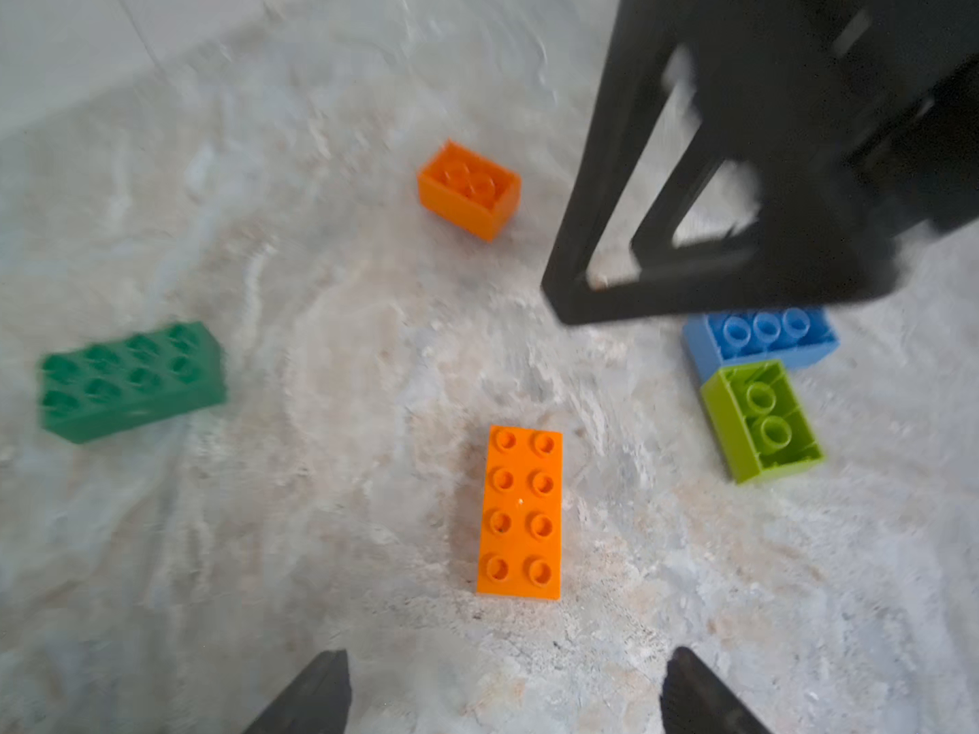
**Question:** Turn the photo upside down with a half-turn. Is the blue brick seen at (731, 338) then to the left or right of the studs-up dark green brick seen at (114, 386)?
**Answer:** left

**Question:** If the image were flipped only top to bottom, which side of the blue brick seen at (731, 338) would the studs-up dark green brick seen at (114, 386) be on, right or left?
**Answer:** left

